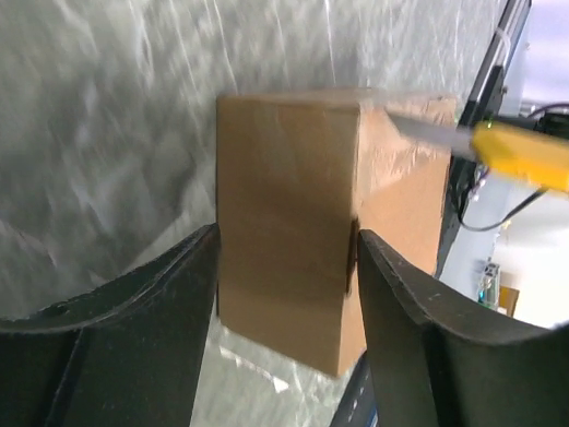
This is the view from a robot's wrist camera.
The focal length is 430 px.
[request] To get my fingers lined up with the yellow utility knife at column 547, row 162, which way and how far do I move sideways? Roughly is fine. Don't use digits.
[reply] Right: seventy-six millimetres.
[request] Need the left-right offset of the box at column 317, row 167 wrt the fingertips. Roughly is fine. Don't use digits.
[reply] Right: ten millimetres.
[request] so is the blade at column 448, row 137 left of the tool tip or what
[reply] No.
